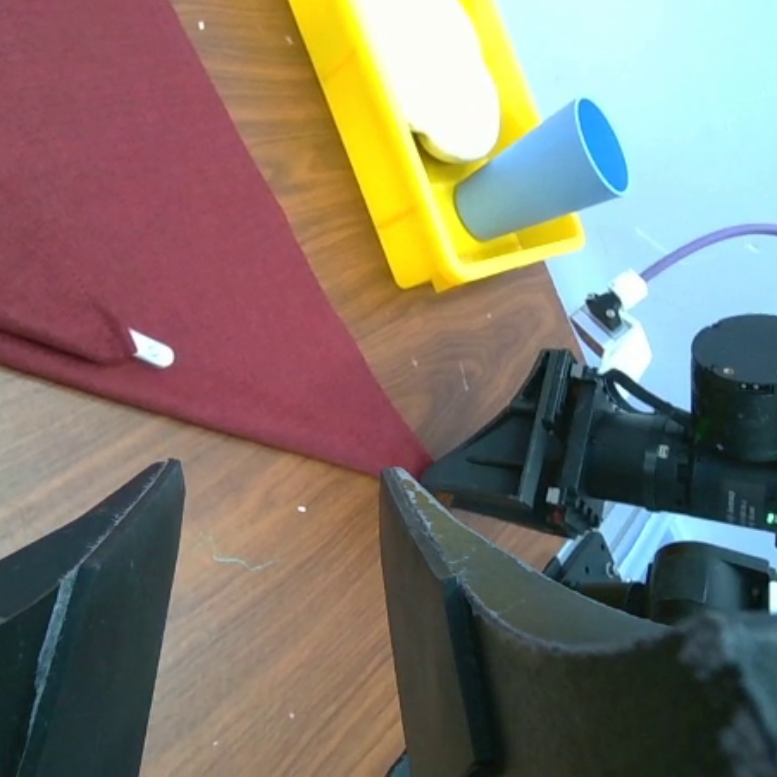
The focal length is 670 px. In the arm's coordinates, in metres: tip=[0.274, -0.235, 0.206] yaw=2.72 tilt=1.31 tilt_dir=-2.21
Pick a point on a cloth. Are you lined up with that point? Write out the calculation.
Cloth: pixel (4, 169)
Going straight down, the gripper lands at: (5, 560)
Gap right in the image ≈ -0.034 m
Gap up in the image ≈ 0.184 m
Image right, in the arm's axes = (cos(yaw), sin(yaw)) = (cos(2.72), sin(2.72)) = (-0.912, 0.409)
Image up, in the arm's axes = (-sin(yaw), cos(yaw)) = (-0.409, -0.912)
Move = gap right × image right + gap up × image up = -0.034 × (-0.912, 0.409) + 0.184 × (-0.409, -0.912) = (-0.044, -0.182) m
Goal = tip + move = (0.274, -0.235) + (-0.044, -0.182) = (0.230, -0.417) m
Length of the move = √((-0.044)² + (-0.182)²) = 0.187 m
Lined up (within 0.02 m)? 0.187 ≥ 0.02, so no
